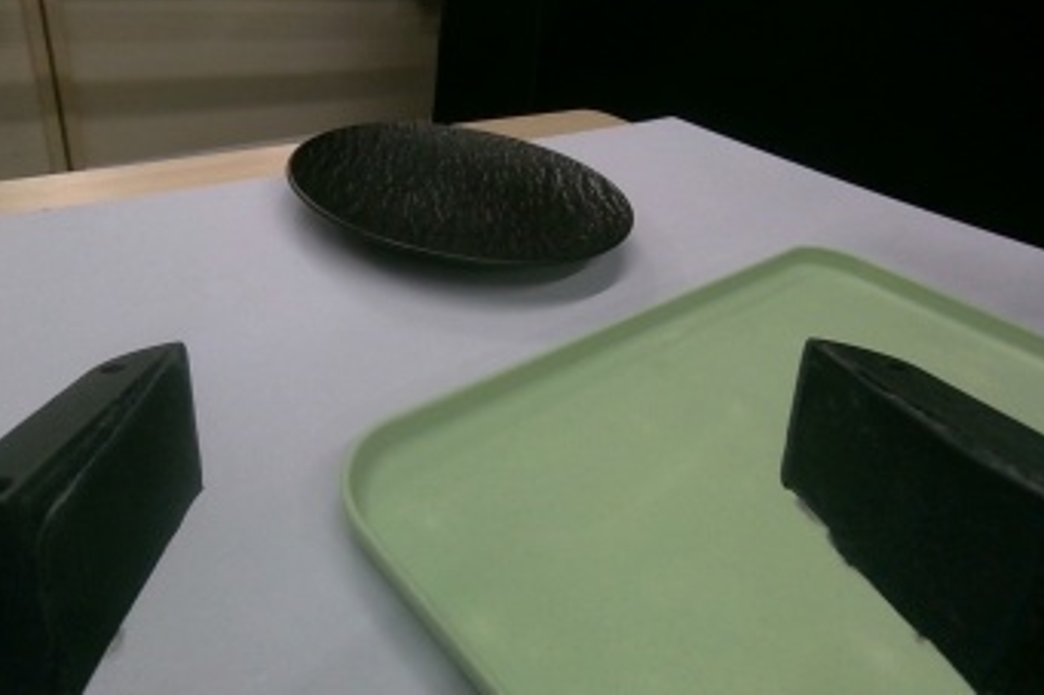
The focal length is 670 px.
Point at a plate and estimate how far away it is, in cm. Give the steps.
Pixel: (466, 197)
Opposite edges: (288, 168), (633, 221)
Size in the image = √((633 − 288)² + (221 − 168)²) = 349 px
Real size ≈ 20.6 cm
Depth = focal length × real size ÷ size in the image = 670 × 20.6 ÷ 349 = 39.5 cm
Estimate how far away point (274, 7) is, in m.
1.54
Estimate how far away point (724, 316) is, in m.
0.35
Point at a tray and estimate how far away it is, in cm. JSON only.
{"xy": [589, 534], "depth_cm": 21.6}
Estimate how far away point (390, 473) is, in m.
0.23
